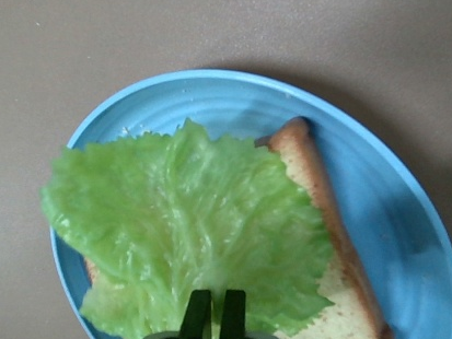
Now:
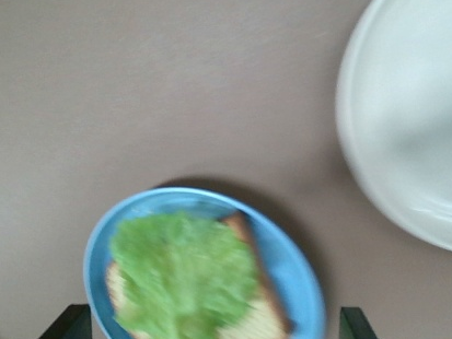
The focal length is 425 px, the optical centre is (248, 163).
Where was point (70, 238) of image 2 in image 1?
[39, 196]
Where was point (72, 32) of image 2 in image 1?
out of view
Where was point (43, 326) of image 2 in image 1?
[20, 323]
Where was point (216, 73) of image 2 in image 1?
out of view
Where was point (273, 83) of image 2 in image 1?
out of view
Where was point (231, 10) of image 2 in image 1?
out of view
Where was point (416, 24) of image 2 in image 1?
out of view
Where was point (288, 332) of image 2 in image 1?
out of view
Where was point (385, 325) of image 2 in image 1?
out of view
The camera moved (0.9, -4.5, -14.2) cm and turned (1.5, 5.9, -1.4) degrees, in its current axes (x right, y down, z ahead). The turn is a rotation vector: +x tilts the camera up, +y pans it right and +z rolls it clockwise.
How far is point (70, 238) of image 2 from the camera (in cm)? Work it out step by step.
Match in image 1: (39, 196)
Lens distortion: small
Corrected for the turn = (39, 196) rotated by (-1.5, -5.9, 1.4) degrees = (-20, 204)
Shift in x = -20 - 70 = -90 px
Pixels from centre = -20 - 248 = -268 px
Depth = (focal length × move right - pixels from centre × move ahead) / shift = (425 × 0.9 - (-268) × (-14.2)) / (-90) = (382.5 - 3805.6) / (-90) = -3423.1 / (-90) = 38.0 cm
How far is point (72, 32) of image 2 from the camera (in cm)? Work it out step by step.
Match in image 1: out of view, so can't triangulate
Estimated depth ≈ 31.8 cm
